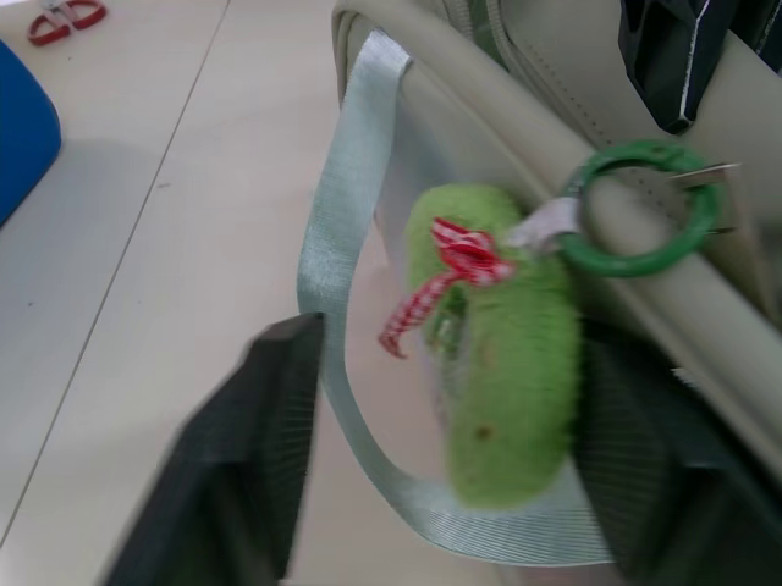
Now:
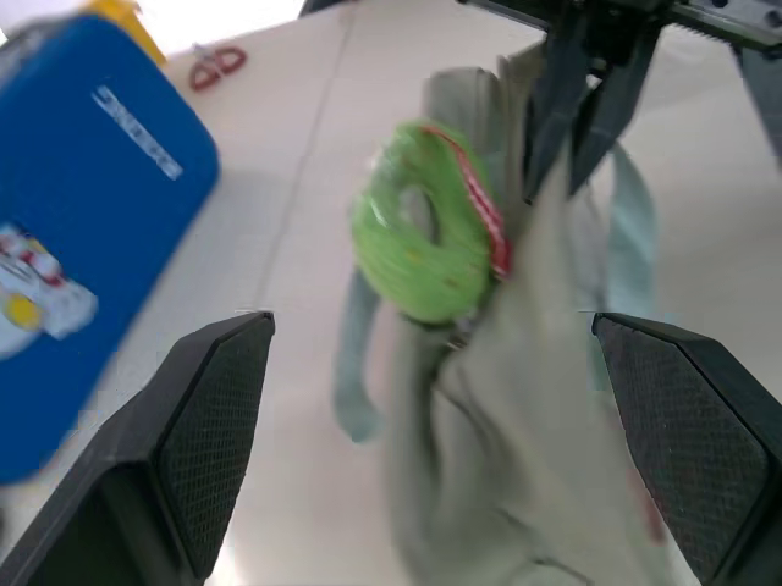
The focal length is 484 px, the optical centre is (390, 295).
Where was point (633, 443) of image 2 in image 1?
on the gripper
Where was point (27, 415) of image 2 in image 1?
out of view
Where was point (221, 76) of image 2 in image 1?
[72, 30]
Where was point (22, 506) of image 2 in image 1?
out of view
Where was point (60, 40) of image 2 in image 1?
out of view
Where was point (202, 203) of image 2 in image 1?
[33, 178]
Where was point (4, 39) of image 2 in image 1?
out of view
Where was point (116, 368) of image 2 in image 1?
out of view
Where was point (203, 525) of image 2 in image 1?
on the gripper
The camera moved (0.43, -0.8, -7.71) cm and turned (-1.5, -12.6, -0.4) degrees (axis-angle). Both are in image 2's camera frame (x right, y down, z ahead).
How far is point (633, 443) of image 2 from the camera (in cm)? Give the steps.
In image 1: it moves with the camera, so can't triangulate
Depth ≈ 8.7 cm
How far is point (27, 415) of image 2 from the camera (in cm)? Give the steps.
In image 1: out of view, so can't triangulate
Depth ≈ 35.8 cm
